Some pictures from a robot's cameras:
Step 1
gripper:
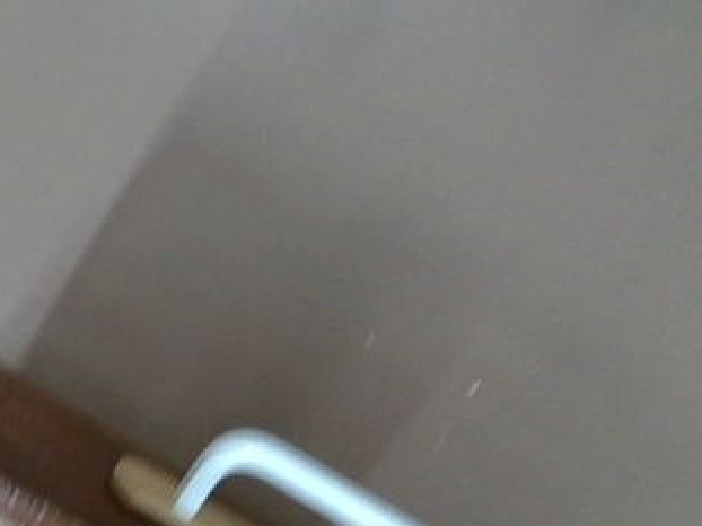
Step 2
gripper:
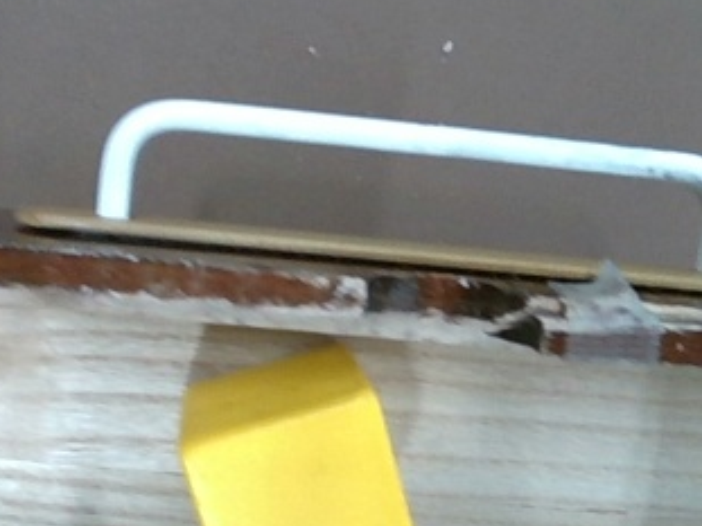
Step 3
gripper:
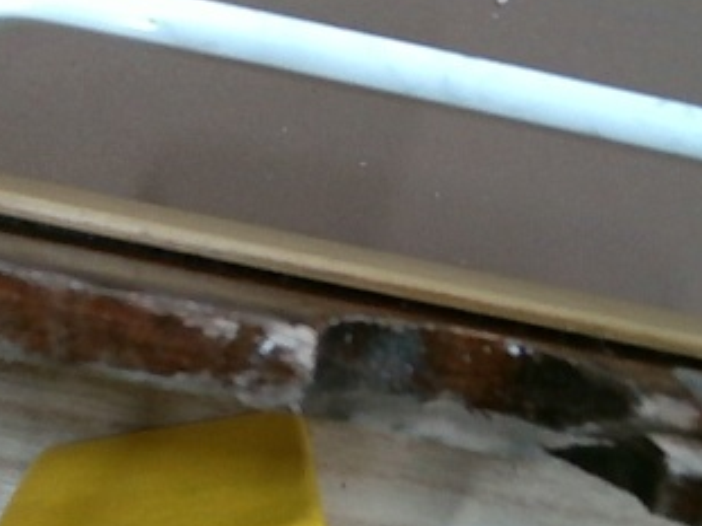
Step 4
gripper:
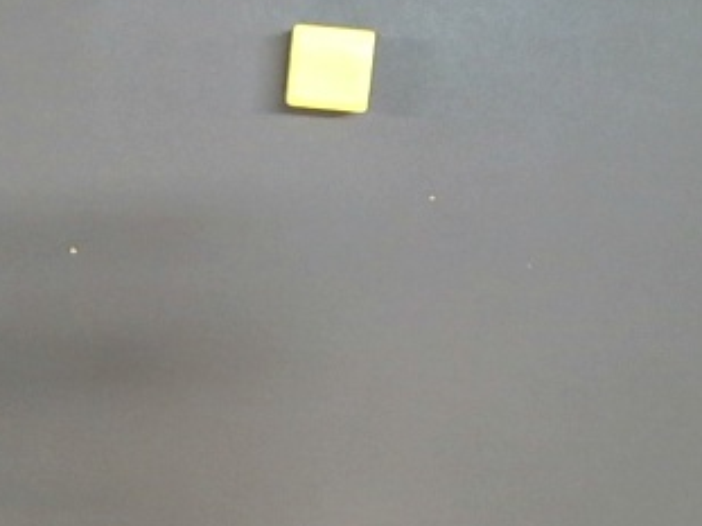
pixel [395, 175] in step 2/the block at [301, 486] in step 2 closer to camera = the block at [301, 486] in step 2
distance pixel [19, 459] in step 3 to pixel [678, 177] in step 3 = 0.21 m
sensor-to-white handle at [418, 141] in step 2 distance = 0.21 m
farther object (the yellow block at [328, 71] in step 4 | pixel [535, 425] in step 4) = pixel [535, 425] in step 4
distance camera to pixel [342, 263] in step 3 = 0.11 m
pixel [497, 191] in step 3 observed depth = 0.27 m
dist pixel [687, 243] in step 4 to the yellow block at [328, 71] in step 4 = 0.27 m
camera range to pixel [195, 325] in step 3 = 0.09 m
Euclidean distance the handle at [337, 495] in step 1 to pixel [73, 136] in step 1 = 0.20 m
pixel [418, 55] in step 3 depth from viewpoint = 0.12 m
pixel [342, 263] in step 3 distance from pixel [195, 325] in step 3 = 0.03 m
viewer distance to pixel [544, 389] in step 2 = 0.27 m
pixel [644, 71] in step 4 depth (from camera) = 0.60 m
